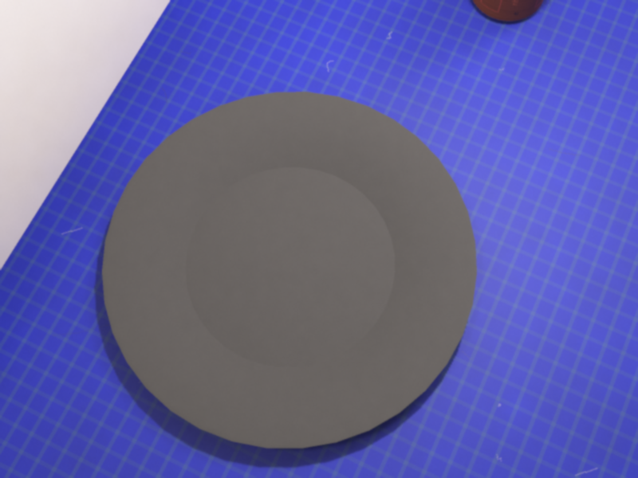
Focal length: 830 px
Q1. What's the range from the camera to the plate located at (x=289, y=269)? Tell me briefly.
A1. Close to 52.5 centimetres.

Q2. Depth reading at the surface at (x=24, y=250)? Tell me briefly.
A2. 53.9 centimetres, roughly.

Q3. Tell me if the surface at (x=360, y=446) is beyond 100 centimetres from the camera. Write 1 for yes and 0 for no.
A3. 0

Q4. How far from the camera would you say the surface at (x=594, y=316) is? Tell me briefly.
A4. Depth: 51.4 centimetres.

Q5. Find the distance between the plate located at (x=289, y=269) and the surface at (x=521, y=240). Tell me briefly.
A5. approx 15.0 centimetres

Q6. Compute the depth of the surface at (x=414, y=264) in camera coordinates. Tell me briefly.
A6. Close to 52.0 centimetres.

